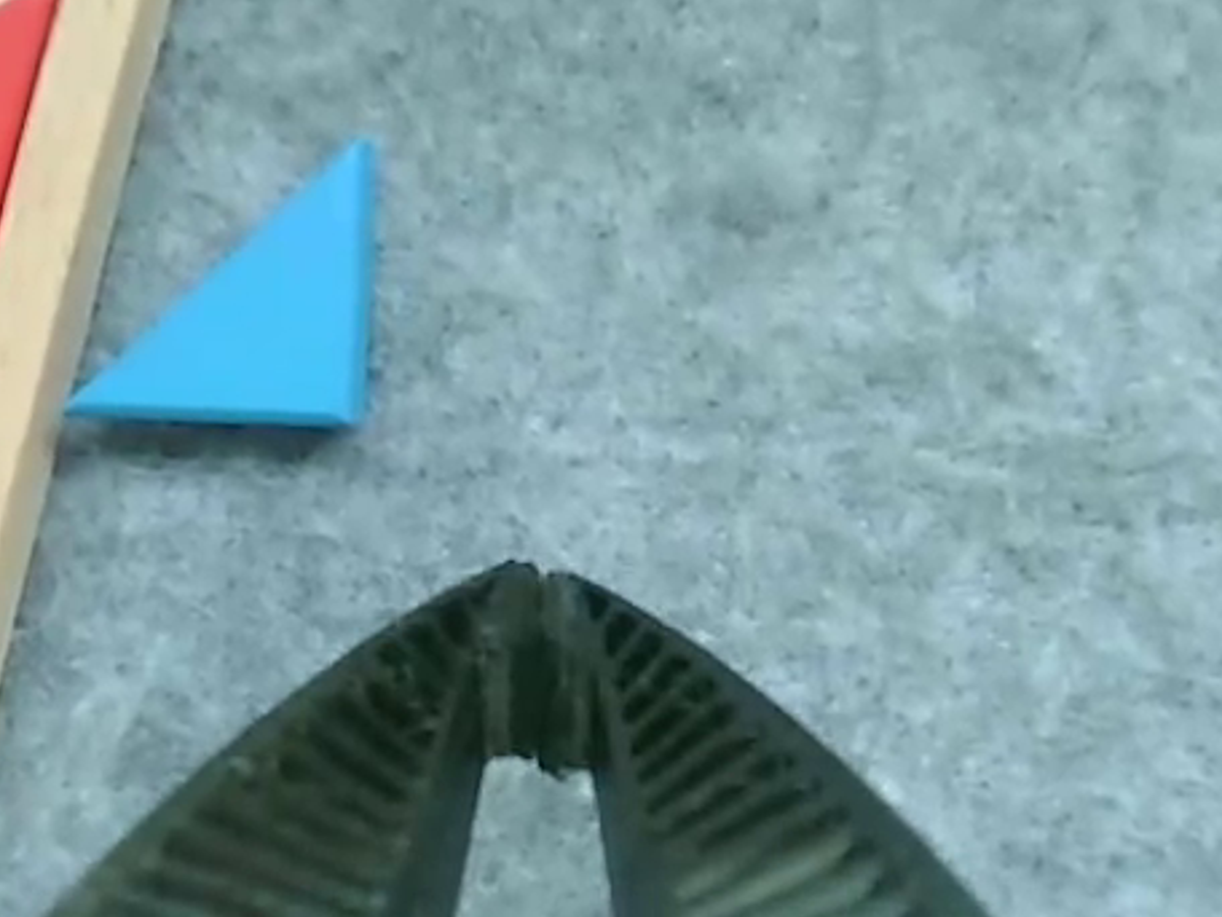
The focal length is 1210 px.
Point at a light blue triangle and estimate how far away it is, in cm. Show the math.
Position in the image: (263, 344)
Endpoints: (213, 271), (353, 423)
Span in pixels = √((353 - 213)² + (423 - 271)²) = 207 px
Physical span ≈ 2.5 cm
Depth = focal length · physical span / span in pixels = 1210 · 2.5 / 207 = 14.6 cm
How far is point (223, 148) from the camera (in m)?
0.154
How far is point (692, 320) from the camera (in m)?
0.151
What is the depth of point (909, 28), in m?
0.155
